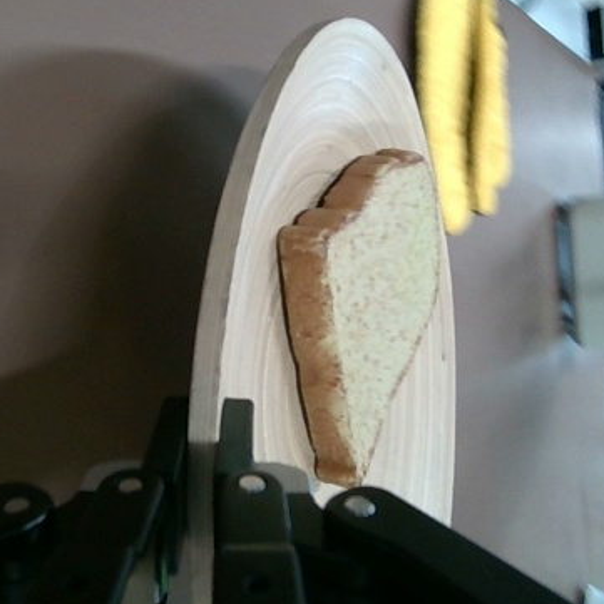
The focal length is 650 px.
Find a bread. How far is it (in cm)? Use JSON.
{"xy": [358, 258], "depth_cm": 24.4}
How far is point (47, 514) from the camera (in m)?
0.110
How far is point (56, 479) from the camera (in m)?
0.220
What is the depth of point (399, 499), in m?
0.114
